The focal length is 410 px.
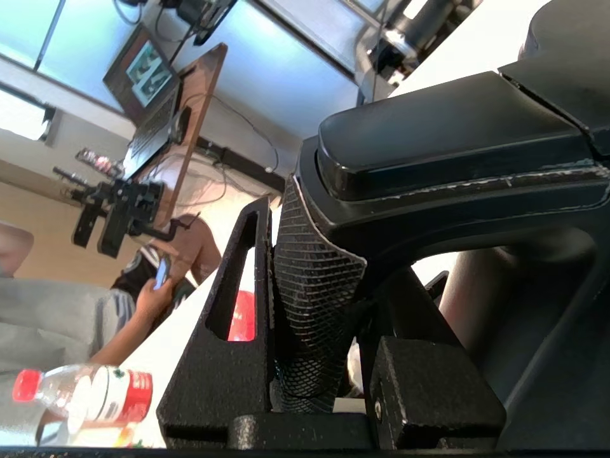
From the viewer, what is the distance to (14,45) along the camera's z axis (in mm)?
1289

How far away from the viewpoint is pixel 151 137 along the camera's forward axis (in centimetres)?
124.1

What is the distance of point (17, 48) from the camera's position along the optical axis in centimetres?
129.8

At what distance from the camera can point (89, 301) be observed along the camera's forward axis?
43.53 inches

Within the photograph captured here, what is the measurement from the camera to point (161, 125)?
120.3 centimetres

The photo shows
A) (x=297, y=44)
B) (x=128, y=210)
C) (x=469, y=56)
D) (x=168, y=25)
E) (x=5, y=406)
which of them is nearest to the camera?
(x=469, y=56)

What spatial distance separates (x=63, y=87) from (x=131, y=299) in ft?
2.813

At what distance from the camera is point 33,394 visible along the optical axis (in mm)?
436

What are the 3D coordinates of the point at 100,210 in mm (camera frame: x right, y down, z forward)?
(-688, -61, 1335)

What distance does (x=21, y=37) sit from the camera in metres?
1.272

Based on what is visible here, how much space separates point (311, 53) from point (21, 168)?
230.7 cm

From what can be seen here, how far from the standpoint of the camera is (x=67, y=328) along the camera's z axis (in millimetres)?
1009

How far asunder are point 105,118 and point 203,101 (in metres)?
0.713

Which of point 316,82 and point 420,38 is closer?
point 420,38

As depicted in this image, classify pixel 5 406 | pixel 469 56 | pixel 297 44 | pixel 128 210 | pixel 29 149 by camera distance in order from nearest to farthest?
1. pixel 469 56
2. pixel 5 406
3. pixel 128 210
4. pixel 297 44
5. pixel 29 149

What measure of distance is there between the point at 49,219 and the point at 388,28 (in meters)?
2.470

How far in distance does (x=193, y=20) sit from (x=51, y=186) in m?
2.221

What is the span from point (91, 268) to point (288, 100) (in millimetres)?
1714

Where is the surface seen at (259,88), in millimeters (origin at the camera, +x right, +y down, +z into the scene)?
(-185, -564, 1657)

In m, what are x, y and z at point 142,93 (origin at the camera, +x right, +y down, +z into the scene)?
(-0.539, -0.446, 1.329)

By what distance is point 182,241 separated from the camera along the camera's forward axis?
119.1 cm

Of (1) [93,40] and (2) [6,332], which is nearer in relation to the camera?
(2) [6,332]
